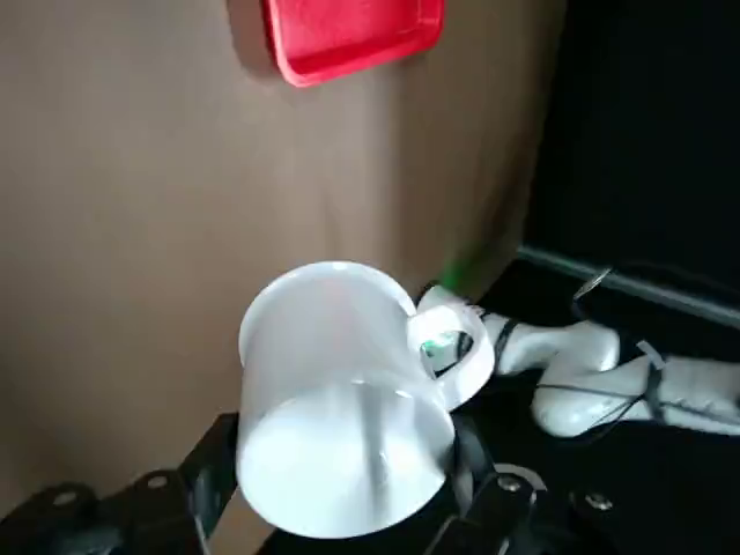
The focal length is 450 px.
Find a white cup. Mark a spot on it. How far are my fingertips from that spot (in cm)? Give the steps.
Where the fingertips would meet: pixel (348, 429), depth ≈ 15.6 cm
White cup: pixel (348, 433), depth ≈ 12.8 cm
Forward = object depth - fingertip depth = 12.8 - 15.6 = -2.8 cm
Right of the fingertips ≈ 0.2 cm
Down from the fingertips ≈ -0.8 cm
Total distance = √(forward² + right² + down²) = √((-2.8)² + 0.2² + (-0.8)²) = 2.9 cm
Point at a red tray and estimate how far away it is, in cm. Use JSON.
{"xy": [325, 39], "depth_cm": 51.0}
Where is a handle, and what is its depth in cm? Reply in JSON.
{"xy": [464, 380], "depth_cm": 14.5}
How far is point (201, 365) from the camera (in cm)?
51.6
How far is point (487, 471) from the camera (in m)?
0.108
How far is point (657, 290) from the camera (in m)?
1.323
